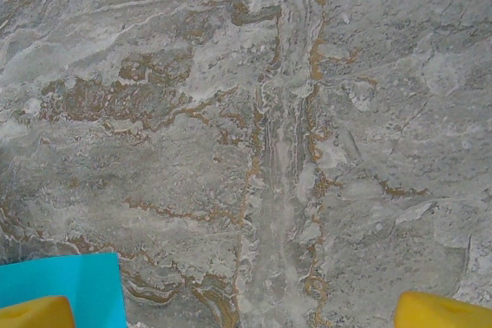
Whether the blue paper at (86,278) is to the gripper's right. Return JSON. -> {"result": false}
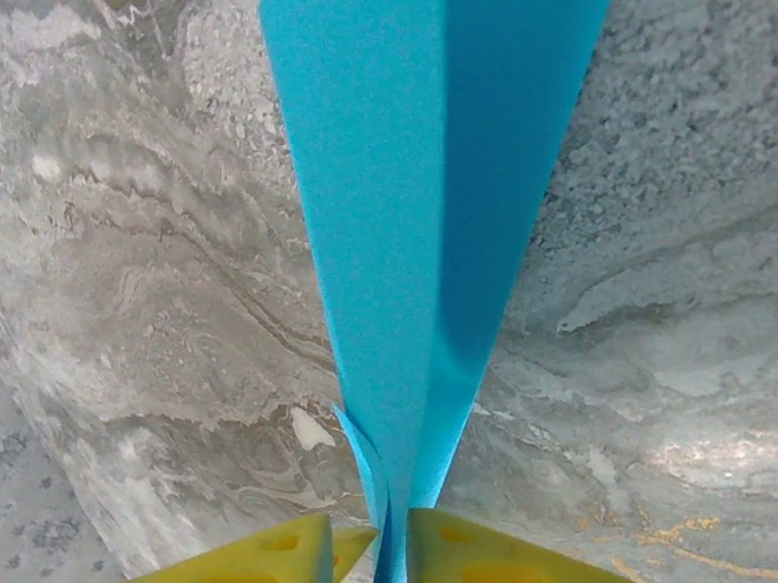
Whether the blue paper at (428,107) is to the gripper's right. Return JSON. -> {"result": true}
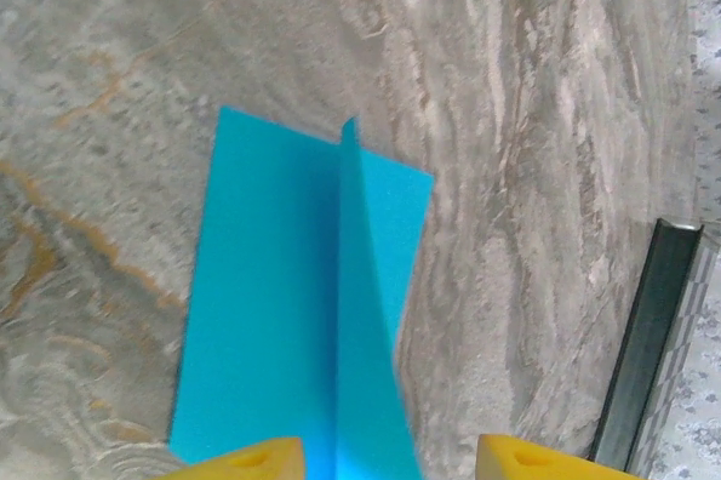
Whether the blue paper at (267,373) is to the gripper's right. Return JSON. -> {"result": false}
